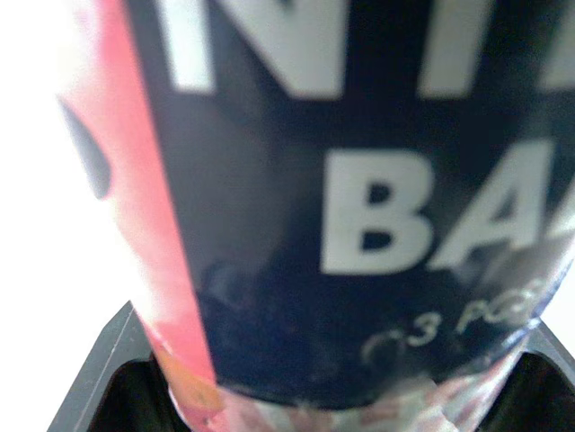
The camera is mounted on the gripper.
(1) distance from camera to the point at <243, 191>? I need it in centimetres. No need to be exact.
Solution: About 4cm from the camera.
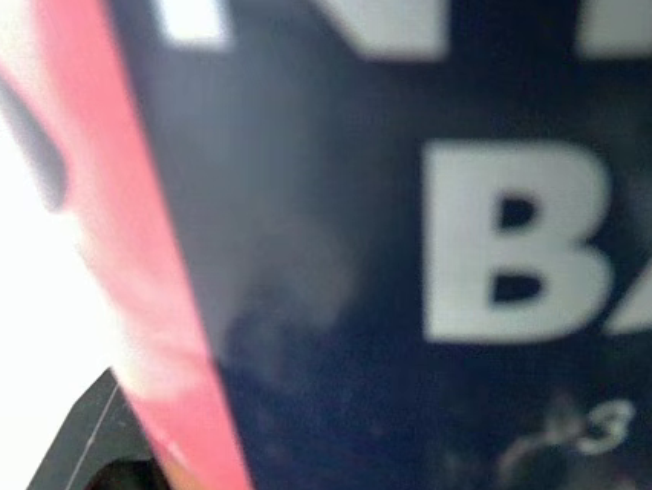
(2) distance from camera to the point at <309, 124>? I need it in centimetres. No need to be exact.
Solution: About 4cm from the camera.
